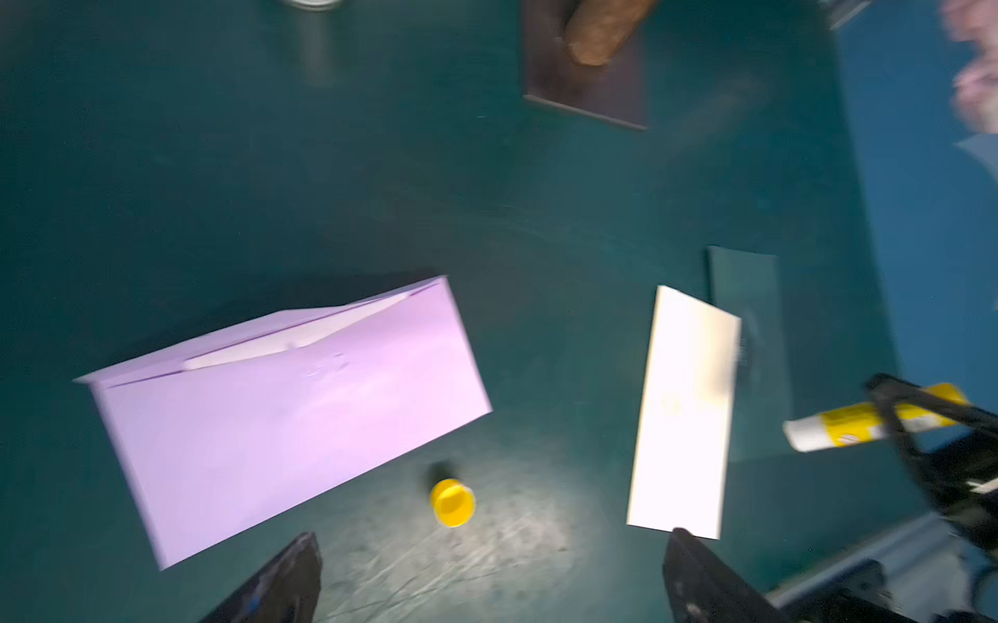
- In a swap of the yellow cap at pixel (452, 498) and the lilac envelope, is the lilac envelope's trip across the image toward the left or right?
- right
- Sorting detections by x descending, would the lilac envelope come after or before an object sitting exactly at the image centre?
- after
